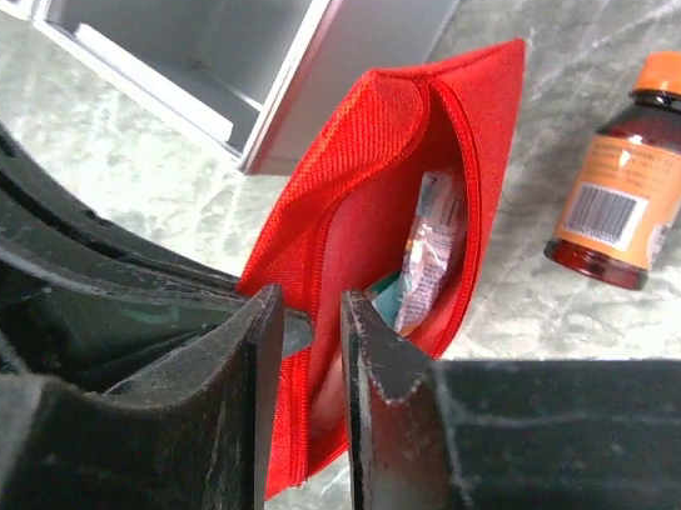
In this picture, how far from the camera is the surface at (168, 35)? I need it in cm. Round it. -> 31 cm
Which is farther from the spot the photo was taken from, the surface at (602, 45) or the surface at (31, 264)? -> The surface at (602, 45)
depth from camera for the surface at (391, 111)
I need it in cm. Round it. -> 12 cm
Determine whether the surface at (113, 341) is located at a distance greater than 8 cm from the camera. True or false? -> True
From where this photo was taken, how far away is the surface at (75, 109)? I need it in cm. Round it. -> 41 cm
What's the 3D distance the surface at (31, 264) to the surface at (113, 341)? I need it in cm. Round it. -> 4 cm
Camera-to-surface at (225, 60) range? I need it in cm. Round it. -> 33 cm
